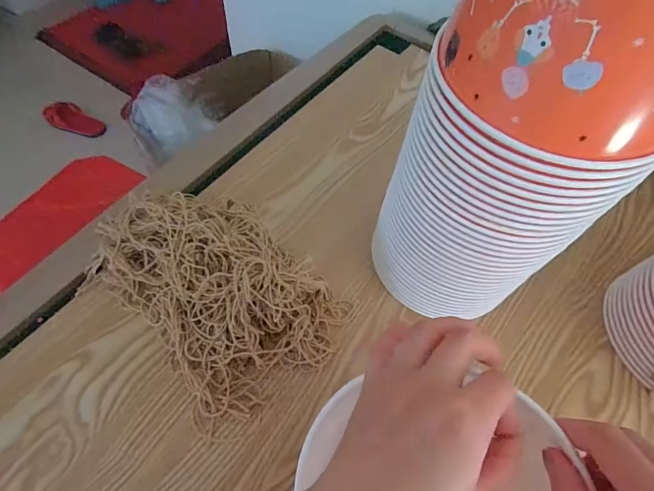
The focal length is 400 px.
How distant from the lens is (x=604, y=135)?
0.684 ft

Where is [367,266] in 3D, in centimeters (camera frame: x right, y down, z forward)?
(4.7, 2.5, 46.6)

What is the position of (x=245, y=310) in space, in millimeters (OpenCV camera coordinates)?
(-75, 60, 374)

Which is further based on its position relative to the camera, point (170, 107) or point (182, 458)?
point (170, 107)

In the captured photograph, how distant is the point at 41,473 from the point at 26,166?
3.812ft

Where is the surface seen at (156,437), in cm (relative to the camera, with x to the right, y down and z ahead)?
(-15.2, 17.2, 36.1)

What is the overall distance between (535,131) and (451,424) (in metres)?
0.16

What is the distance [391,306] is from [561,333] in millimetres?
184

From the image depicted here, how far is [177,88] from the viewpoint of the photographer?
2.918 feet

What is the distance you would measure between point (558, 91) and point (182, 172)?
17.38 inches

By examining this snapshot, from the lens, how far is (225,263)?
15.57 inches

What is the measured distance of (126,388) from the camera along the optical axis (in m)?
0.38

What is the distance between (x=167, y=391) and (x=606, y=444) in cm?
34.1

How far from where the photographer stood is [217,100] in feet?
3.12

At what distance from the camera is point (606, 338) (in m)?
0.43

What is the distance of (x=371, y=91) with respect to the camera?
2.005 ft

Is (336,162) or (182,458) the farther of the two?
(336,162)

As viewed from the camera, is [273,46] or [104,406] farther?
[273,46]

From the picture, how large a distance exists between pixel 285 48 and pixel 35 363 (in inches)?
38.58

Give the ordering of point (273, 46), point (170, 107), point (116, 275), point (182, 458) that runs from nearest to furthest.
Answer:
point (182, 458) < point (116, 275) < point (170, 107) < point (273, 46)

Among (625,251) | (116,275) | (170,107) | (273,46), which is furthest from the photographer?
(273,46)

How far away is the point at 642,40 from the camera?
0.564 feet

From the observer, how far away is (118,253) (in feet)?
1.33
